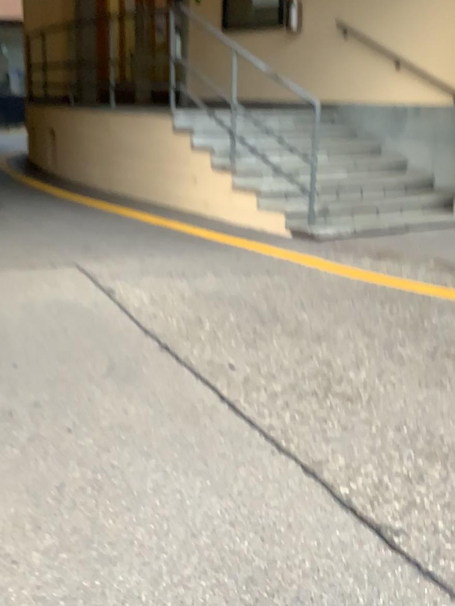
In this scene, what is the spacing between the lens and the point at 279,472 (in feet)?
9.49

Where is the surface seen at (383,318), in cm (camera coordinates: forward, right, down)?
(465, 87, 9)

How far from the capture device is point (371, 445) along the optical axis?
3.12 metres

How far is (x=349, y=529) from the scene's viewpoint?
8.42ft

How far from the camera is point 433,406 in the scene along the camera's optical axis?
11.5 feet

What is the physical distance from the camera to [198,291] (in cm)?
483

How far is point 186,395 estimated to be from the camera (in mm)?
3490

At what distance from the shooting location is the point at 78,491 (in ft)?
8.87

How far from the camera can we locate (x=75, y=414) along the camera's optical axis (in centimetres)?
326

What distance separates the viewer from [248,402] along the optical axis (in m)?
3.45

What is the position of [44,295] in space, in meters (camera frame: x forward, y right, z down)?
(4.63, -1.04, -0.04)
